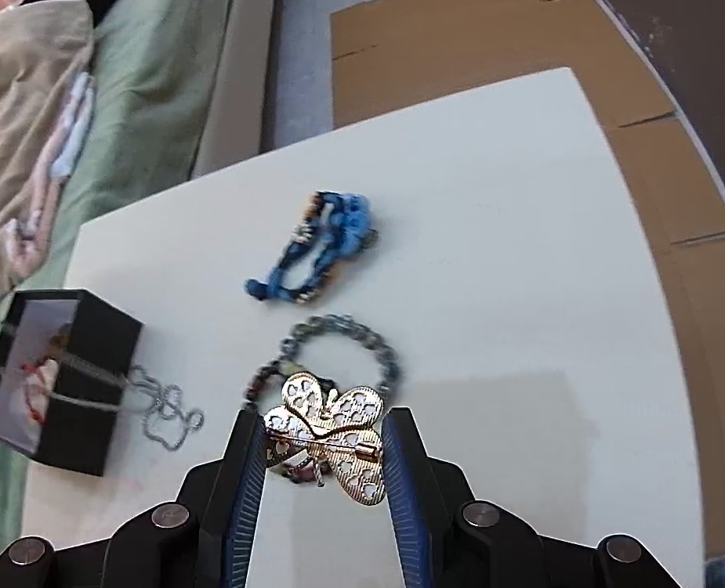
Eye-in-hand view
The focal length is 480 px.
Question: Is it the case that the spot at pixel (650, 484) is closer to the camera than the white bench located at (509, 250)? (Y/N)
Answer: Y

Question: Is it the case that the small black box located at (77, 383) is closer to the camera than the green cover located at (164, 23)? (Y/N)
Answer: Y

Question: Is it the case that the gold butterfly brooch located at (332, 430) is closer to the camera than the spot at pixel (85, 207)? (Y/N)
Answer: Y

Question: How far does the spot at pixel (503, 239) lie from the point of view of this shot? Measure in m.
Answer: 0.246 m

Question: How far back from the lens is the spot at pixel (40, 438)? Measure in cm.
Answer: 23.3 cm

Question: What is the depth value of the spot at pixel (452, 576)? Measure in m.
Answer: 0.065 m

